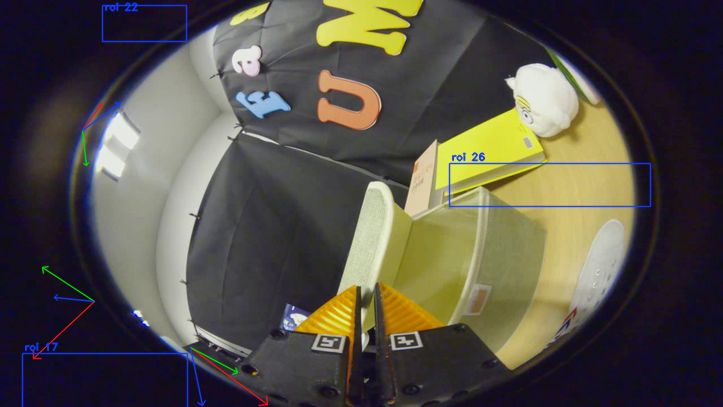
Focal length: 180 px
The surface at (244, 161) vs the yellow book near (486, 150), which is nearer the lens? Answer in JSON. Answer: {"result": "yellow book near (486, 150)"}
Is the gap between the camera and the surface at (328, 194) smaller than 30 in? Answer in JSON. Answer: {"result": false}
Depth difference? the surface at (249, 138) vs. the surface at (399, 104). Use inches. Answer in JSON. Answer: {"result_in": 15.1}
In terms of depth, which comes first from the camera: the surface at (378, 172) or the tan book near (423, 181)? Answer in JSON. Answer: {"result": "tan book near (423, 181)"}
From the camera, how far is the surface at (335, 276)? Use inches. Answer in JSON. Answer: {"result_in": 36.4}
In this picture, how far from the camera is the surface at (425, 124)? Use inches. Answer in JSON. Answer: {"result_in": 24.8}
